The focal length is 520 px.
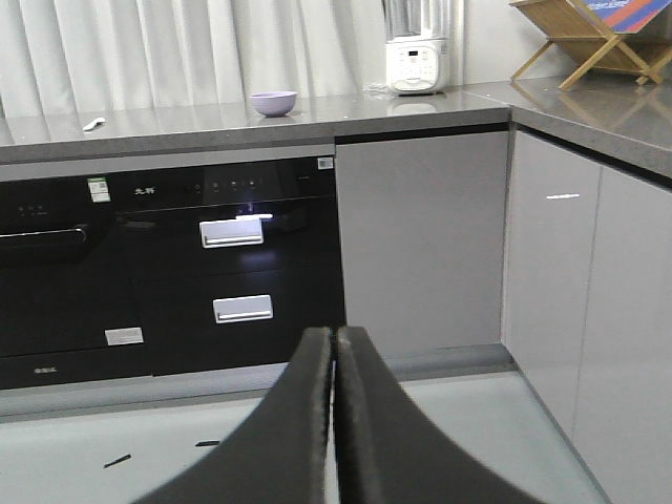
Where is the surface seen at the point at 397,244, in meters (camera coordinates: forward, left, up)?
(1.466, -0.173, -0.019)

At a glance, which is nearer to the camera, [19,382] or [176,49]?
[19,382]

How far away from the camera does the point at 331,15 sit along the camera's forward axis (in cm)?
181.7

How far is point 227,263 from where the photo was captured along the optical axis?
4.789 ft

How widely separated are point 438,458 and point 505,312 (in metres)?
1.545

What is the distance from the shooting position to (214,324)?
1.529 m

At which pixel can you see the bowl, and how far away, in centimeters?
[273,102], 141.4 centimeters

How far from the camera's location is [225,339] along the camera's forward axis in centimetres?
155.1

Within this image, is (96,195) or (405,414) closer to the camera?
(405,414)

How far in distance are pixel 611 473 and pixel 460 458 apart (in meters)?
1.165

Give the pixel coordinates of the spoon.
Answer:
(92, 124)

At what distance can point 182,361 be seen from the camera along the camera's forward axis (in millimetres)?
1569

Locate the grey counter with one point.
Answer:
[441,108]

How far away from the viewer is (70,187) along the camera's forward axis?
135.1 cm

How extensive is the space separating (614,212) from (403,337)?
0.793m

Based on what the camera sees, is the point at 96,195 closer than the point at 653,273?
No

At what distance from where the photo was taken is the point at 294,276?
4.884ft

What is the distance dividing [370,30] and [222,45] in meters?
0.524

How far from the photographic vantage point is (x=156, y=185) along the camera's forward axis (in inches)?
53.74

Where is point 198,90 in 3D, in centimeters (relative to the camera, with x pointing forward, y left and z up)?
(188.5, 49.0, 52.7)
